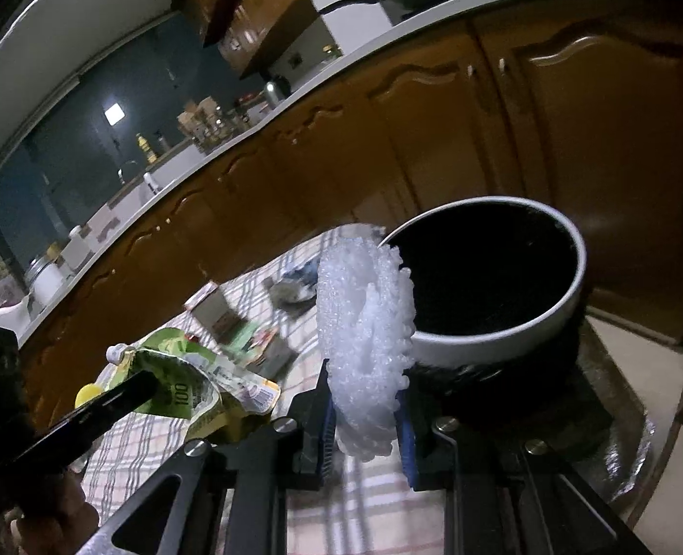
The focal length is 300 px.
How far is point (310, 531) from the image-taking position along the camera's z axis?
132 millimetres

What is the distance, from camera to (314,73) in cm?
151.3

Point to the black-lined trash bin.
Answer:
(501, 307)

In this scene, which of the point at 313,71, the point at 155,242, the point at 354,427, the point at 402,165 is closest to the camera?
the point at 354,427

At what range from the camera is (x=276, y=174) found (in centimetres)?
153.3

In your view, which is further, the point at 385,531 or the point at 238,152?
the point at 238,152

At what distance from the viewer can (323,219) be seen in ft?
5.099

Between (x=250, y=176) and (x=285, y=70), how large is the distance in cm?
93.1

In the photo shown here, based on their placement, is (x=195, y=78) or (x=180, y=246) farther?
(x=195, y=78)

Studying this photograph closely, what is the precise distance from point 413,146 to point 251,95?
1.581m

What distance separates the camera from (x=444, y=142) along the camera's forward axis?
2.112 ft

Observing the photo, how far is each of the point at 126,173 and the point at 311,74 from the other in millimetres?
1345

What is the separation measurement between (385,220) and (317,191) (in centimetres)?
43.4

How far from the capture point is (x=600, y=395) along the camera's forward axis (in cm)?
29.4

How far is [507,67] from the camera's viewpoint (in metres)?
0.390

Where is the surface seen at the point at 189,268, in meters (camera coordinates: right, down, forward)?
(-0.794, -0.055, 1.432)

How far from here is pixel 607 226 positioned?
41.8 cm

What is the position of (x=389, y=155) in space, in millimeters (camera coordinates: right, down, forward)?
(136, -362, 833)
